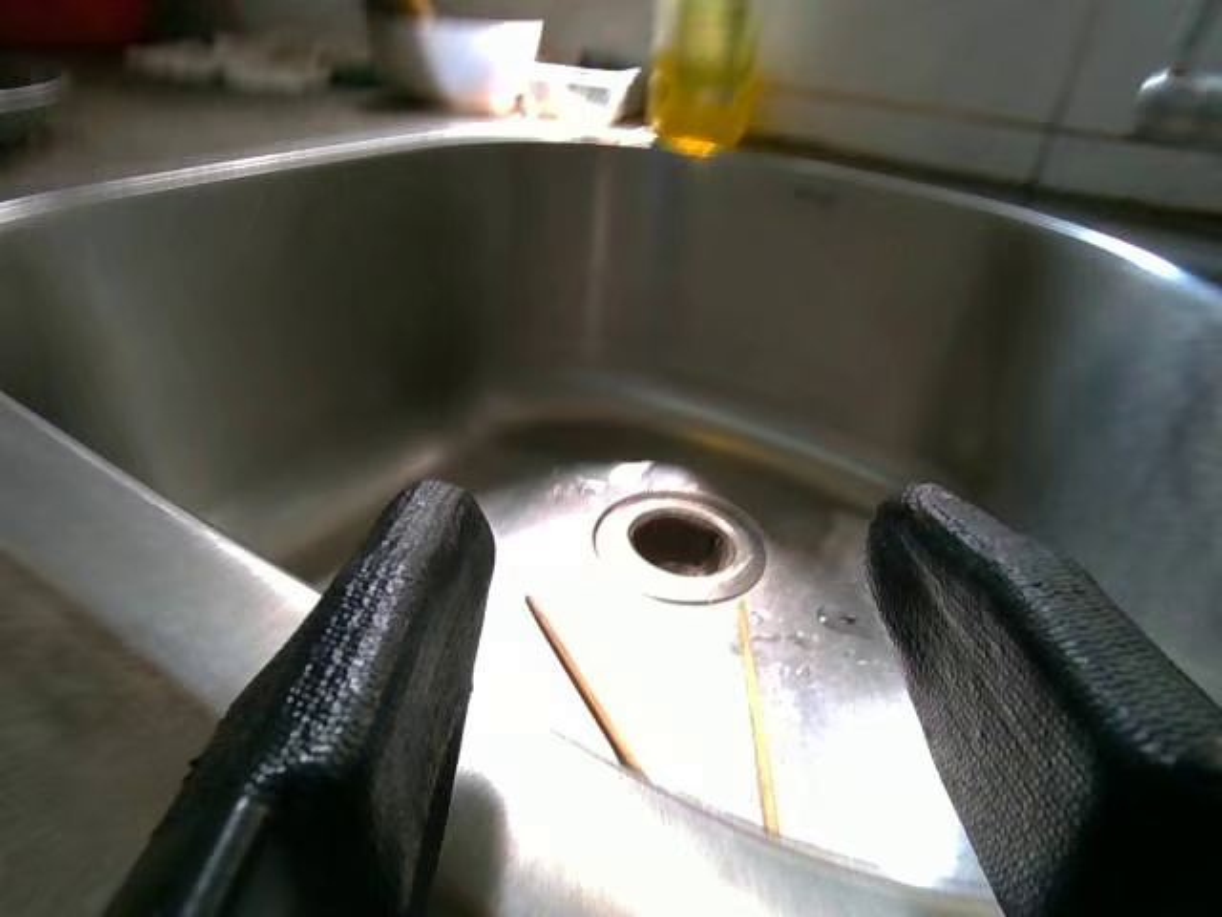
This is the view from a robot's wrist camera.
For my lab report, what is the width of the drain?
=> About 0.10 meters
please estimate depth for the drain
=> About 0.48 meters
